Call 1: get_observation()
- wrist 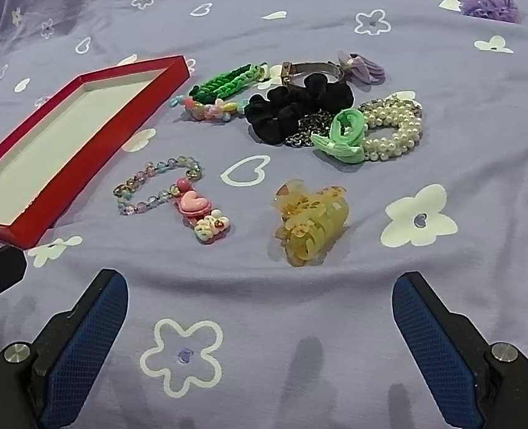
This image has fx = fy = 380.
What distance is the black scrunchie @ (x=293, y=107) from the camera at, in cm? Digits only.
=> 28.8
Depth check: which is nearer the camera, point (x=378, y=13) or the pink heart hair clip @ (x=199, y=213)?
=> pink heart hair clip @ (x=199, y=213)
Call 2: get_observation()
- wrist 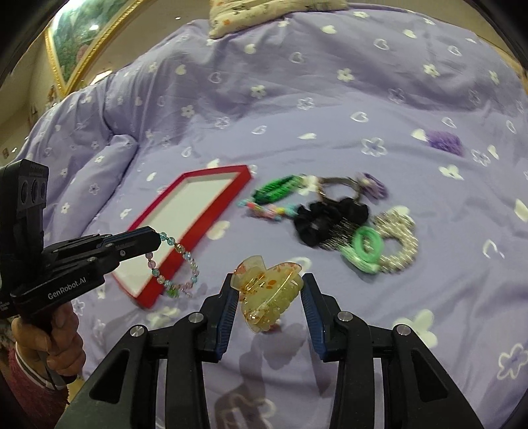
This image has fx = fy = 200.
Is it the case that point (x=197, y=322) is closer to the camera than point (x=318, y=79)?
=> yes
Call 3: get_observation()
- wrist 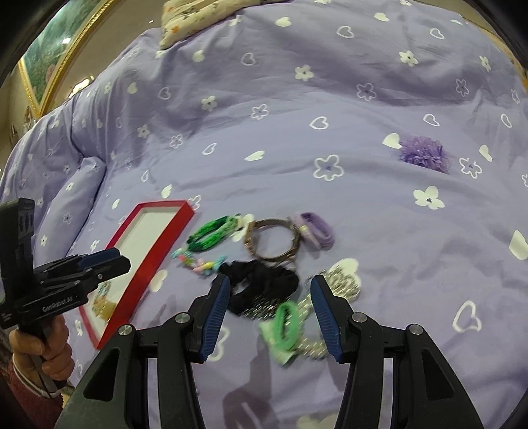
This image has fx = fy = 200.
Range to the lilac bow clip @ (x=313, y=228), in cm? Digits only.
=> 20.5
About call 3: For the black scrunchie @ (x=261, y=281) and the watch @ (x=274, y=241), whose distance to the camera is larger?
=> watch
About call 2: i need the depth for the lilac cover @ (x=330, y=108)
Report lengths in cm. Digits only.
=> 42.0
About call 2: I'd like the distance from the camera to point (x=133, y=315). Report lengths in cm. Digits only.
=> 20.8
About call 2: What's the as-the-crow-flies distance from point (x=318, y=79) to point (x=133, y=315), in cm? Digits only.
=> 63.5
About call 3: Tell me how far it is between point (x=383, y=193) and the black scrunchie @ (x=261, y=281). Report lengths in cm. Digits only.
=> 17.5
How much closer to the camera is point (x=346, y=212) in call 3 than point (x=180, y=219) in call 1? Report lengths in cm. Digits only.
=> 3.4
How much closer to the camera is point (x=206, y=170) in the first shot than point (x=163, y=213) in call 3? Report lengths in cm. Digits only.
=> 9.3
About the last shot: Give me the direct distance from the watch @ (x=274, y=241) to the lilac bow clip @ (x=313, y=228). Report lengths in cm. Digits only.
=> 5.1
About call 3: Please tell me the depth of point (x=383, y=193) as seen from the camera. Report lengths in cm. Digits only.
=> 21.6
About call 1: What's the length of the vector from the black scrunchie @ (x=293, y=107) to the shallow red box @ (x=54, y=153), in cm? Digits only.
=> 29.1
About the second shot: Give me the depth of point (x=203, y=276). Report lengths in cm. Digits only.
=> 23.1
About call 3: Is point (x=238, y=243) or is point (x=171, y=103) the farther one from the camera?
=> point (x=171, y=103)
